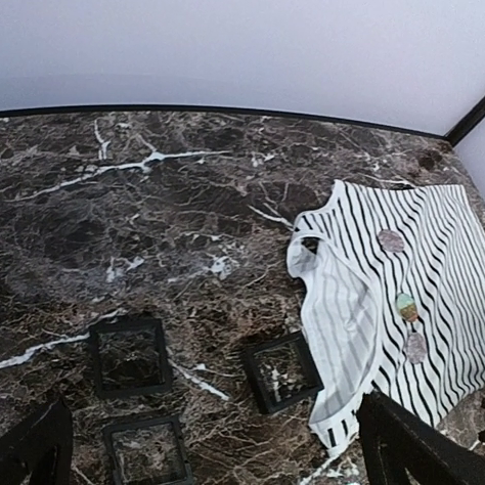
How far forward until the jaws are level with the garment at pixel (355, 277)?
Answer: 30.3 centimetres
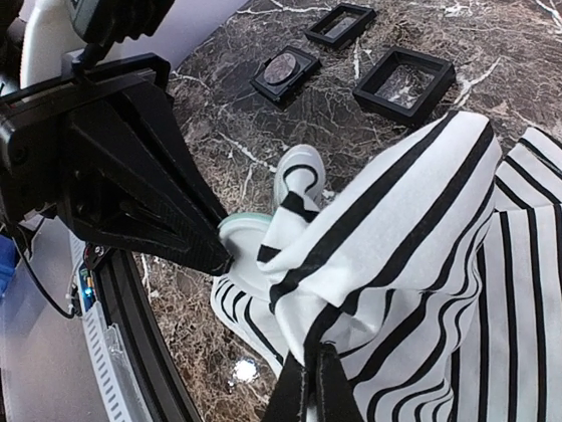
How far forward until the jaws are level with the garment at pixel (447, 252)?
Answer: 2.2 centimetres
